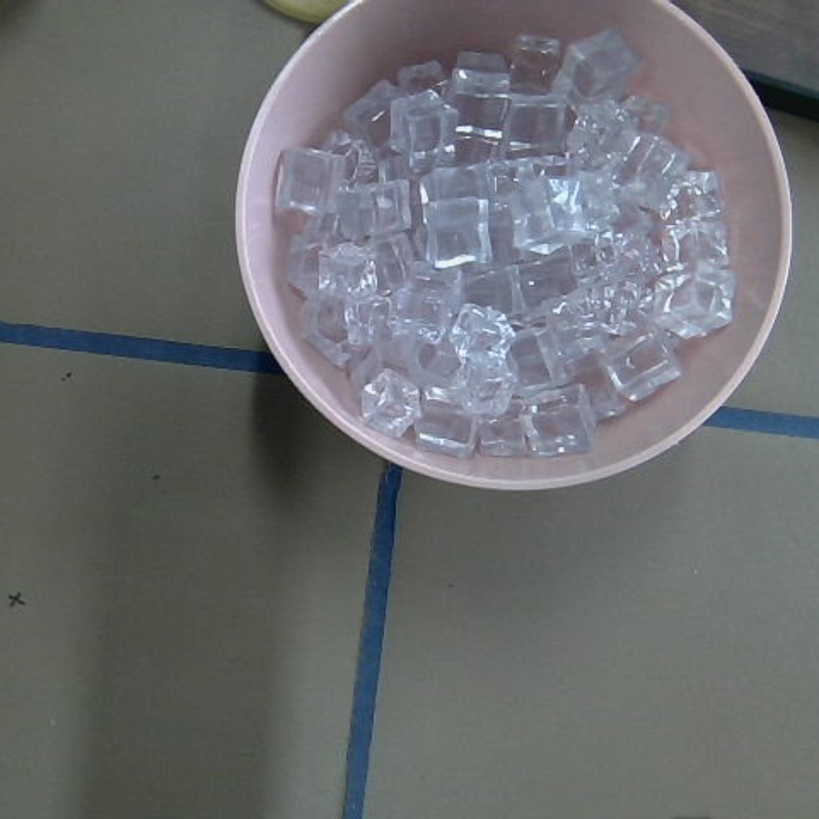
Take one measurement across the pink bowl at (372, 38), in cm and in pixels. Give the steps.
True size ≈ 20.4 cm
Opposite edges: (238, 244), (789, 244)
Size in the image = 789 - 238 = 551 px
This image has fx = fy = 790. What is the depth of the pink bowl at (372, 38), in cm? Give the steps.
Depth = focal length × true size / size in the image = 790 × 20.4 / 551 = 29.2 cm
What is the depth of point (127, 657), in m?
0.364
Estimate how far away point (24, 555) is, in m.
0.369
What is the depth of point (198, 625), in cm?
36.5
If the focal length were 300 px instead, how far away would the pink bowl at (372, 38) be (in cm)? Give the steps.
Depth = focal length × true size / size in the image = 300 × 20.4 / 551 = 11.1 cm
